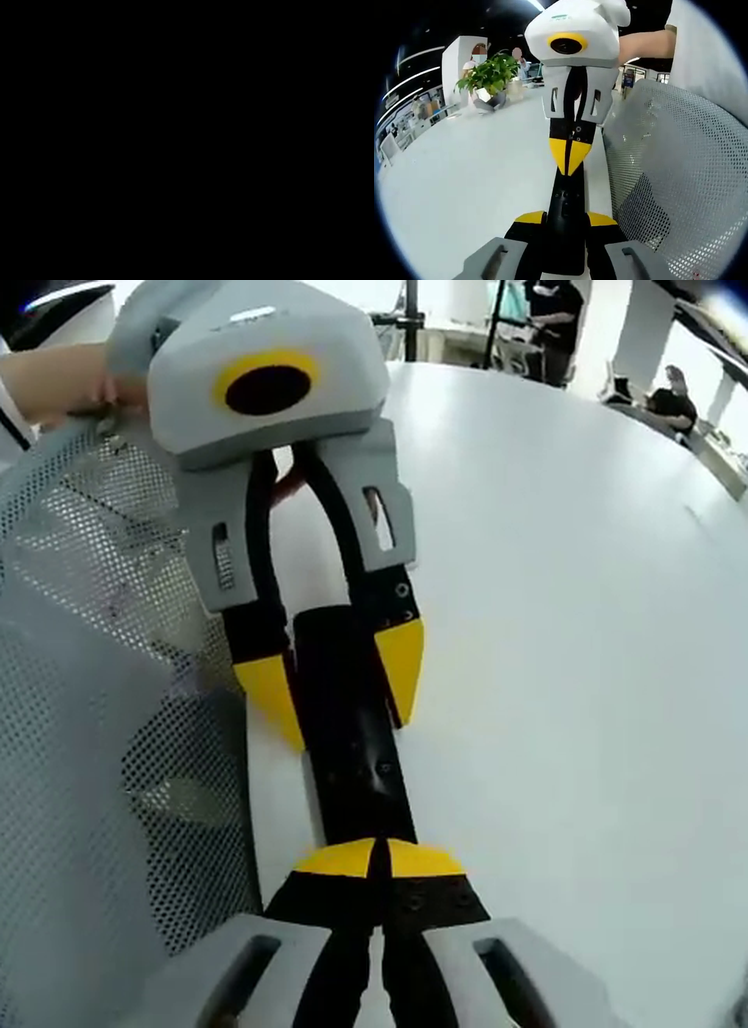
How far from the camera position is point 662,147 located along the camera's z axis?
0.398 feet

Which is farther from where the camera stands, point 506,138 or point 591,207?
point 506,138

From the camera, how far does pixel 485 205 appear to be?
0.12 metres

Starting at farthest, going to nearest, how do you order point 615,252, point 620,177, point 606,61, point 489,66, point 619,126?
point 489,66 → point 619,126 → point 620,177 → point 606,61 → point 615,252

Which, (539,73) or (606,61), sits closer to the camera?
(606,61)

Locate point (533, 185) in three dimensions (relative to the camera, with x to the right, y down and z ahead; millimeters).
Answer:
(-38, 62, 158)

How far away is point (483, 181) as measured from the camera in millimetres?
160

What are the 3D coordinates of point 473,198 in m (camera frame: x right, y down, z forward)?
(-0.129, 0.080, 0.130)

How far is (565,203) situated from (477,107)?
1.822ft

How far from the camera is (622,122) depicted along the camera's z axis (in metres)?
0.23

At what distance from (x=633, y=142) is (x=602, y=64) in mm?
136

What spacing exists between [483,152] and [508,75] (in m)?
0.49

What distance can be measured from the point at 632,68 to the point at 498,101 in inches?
252.66

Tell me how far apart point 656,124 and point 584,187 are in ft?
0.46

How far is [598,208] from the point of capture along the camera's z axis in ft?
0.40

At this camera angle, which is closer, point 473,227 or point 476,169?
point 473,227

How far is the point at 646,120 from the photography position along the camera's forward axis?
0.17 m

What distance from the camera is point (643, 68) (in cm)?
398.8

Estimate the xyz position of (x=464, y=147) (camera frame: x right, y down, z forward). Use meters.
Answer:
(-0.255, 0.012, 0.254)

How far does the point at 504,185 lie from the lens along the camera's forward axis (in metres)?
0.16

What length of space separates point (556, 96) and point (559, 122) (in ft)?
0.10

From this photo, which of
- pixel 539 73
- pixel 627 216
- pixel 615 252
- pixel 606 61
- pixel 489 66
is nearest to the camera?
pixel 615 252

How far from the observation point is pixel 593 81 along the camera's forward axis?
0.11 m
